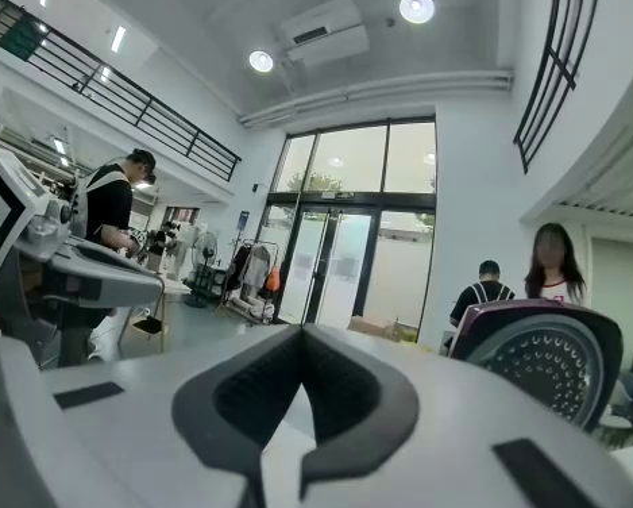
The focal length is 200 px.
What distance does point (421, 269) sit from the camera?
2891mm

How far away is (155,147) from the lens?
9.519ft

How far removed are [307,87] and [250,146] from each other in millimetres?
2149

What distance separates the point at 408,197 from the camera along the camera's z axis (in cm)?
309.8

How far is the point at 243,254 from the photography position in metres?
3.738

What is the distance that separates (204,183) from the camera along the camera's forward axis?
160.67 inches

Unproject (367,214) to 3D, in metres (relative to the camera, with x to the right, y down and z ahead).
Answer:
(0.892, -0.677, 3.434)

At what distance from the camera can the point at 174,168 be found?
11.220 ft

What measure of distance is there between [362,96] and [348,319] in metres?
4.098

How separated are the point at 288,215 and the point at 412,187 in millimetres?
2462

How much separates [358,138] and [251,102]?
3.276 meters

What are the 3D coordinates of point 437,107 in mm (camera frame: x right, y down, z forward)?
(2254, -2568, 2837)

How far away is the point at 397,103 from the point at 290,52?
2264 millimetres

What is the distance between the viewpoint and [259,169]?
14.876 ft

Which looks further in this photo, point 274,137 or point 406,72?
point 274,137

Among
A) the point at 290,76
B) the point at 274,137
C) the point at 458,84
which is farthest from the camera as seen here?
the point at 274,137

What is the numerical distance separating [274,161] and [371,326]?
3.978 metres

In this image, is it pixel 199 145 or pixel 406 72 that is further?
pixel 199 145

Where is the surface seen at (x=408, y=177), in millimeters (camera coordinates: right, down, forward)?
(1578, -1263, 3165)

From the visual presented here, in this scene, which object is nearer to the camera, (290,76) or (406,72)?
(406,72)

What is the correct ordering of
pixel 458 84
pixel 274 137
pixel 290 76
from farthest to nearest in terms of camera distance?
pixel 274 137 → pixel 290 76 → pixel 458 84

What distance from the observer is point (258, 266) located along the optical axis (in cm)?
378.8

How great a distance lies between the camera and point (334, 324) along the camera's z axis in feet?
11.057
